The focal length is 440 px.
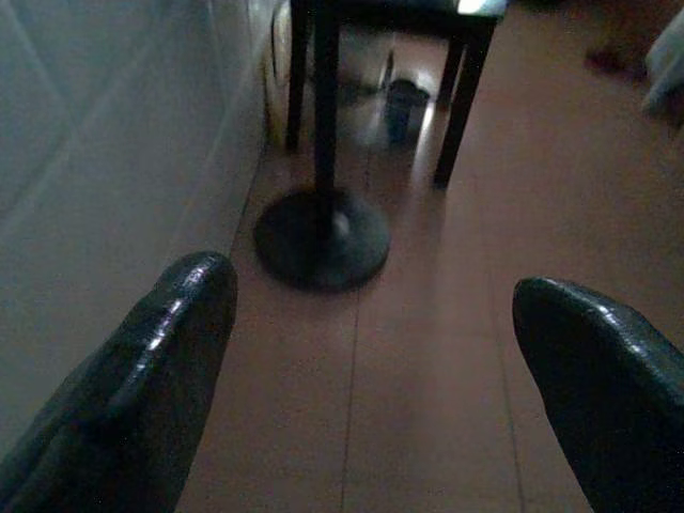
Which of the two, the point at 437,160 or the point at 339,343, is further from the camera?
the point at 437,160

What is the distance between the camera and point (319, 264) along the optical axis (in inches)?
34.28

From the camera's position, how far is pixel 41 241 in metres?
0.341

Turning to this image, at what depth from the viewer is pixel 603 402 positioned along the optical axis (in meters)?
0.070

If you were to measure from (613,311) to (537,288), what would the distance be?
19mm

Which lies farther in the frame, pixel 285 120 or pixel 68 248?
pixel 285 120

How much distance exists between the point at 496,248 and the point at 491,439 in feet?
1.332

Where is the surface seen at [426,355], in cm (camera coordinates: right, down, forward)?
(15.4, 18.9, 81.6)

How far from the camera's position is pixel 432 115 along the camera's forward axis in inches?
48.36

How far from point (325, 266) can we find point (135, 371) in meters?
0.810

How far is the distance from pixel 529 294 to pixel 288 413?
0.714 metres

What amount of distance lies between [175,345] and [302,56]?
906mm

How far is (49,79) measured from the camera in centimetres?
33.0

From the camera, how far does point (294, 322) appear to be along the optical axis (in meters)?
0.833

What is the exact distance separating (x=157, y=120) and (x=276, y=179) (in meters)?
0.542

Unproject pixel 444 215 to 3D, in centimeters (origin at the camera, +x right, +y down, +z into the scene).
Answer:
(22.9, -9.1, 100.4)

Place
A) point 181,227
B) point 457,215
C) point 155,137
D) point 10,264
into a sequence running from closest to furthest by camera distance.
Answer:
point 10,264 < point 155,137 < point 181,227 < point 457,215

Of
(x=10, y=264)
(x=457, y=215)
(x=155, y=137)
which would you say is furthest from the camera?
(x=457, y=215)

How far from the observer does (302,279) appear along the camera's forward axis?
2.798ft

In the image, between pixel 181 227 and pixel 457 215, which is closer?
pixel 181 227

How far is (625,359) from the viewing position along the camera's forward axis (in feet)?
0.217

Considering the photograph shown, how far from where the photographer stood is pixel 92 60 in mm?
374

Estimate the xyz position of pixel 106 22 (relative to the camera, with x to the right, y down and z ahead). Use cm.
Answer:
(-21.4, -20.8, 38.7)
